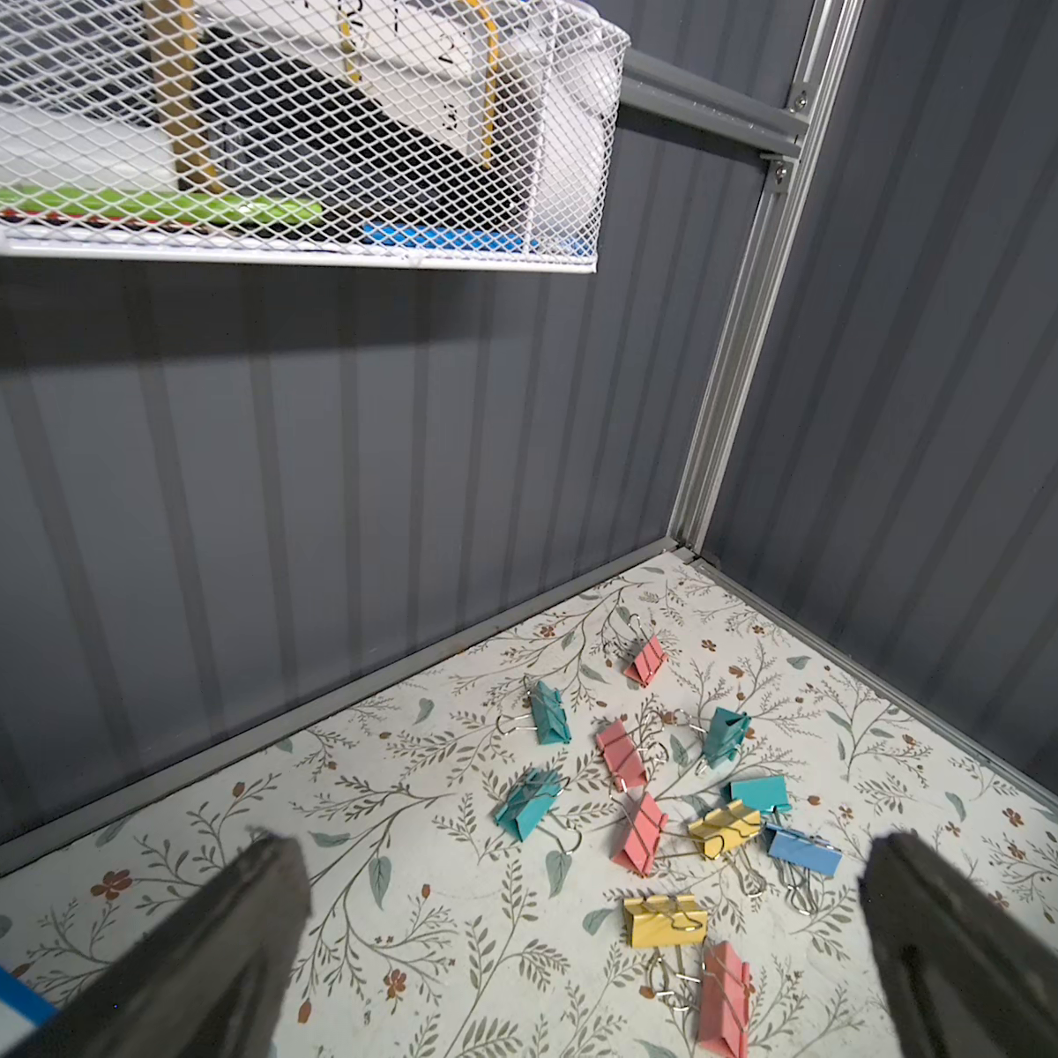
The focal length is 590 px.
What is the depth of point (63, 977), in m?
0.316
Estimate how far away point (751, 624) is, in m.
0.674
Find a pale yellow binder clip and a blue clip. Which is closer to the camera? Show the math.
Pale yellow binder clip: at (662, 920), depth ~ 38.1 cm
Blue clip: at (545, 699), depth ~ 50.9 cm
Comparison: 38.1 < 50.9
Closer: pale yellow binder clip
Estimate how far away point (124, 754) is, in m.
0.419
